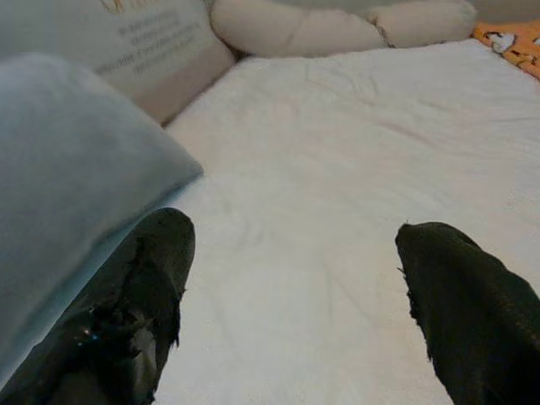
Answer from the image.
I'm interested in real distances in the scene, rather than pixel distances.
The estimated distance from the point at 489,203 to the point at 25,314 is 459 mm.
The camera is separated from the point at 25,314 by 291 mm.
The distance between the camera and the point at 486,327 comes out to 64 mm.
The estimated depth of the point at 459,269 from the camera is 74 mm.
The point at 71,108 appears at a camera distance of 358 mm.
